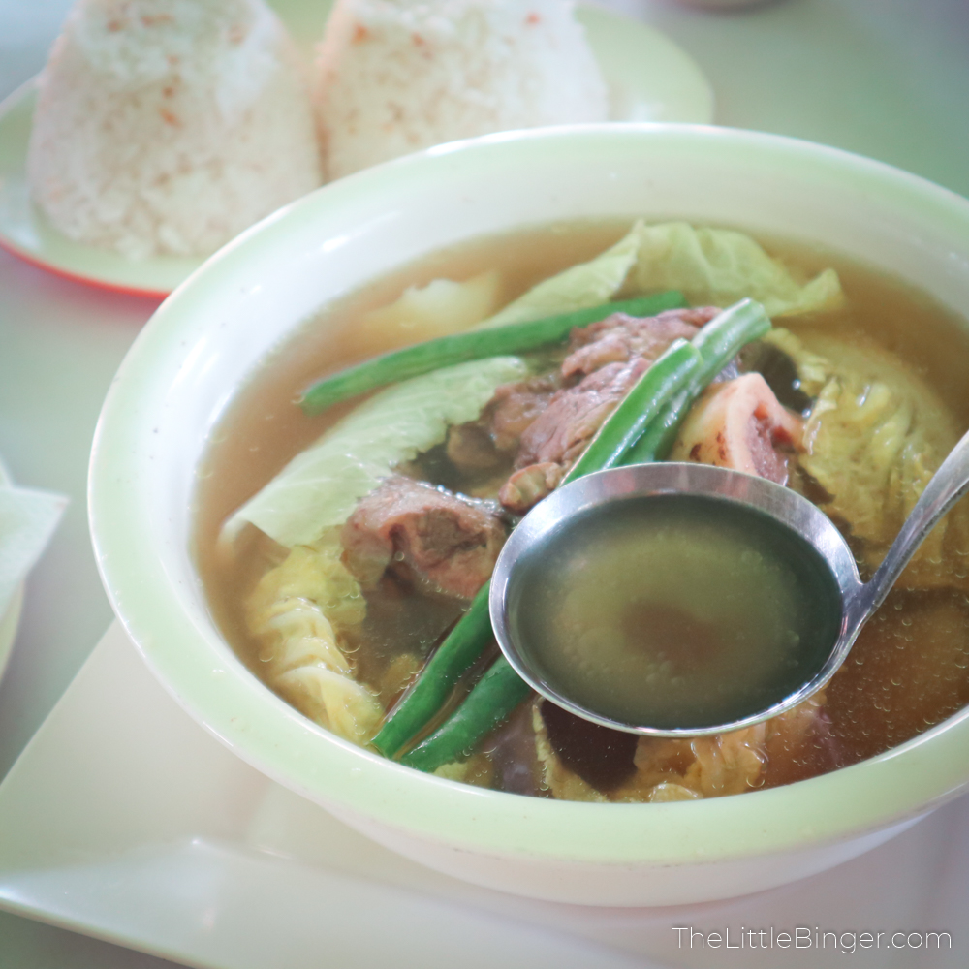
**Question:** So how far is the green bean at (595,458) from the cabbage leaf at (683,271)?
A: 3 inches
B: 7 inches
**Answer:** A: 3 inches

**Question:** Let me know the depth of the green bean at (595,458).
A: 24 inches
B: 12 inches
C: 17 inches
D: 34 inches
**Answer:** B: 12 inches

